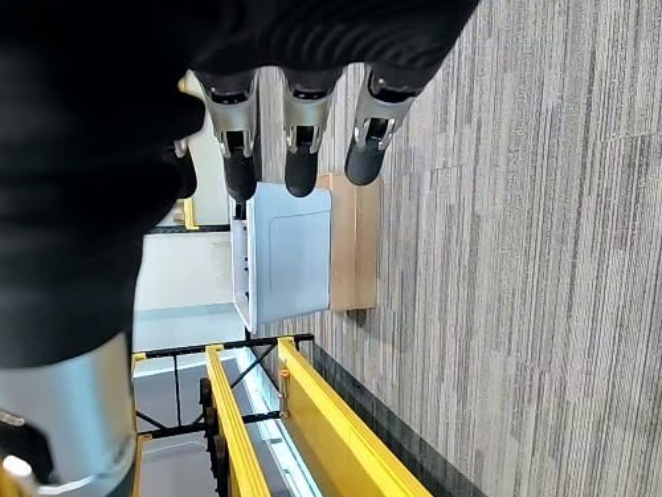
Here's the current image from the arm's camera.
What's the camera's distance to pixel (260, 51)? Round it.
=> 0.08 m
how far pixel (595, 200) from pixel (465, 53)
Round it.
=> 0.42 m
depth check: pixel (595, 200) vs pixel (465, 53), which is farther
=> Pixel (465, 53)
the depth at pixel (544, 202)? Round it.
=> 0.77 m
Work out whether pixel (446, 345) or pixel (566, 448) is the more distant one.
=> Pixel (446, 345)
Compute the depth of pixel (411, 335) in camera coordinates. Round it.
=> 1.15 m
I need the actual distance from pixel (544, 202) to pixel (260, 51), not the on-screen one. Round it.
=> 0.79 m
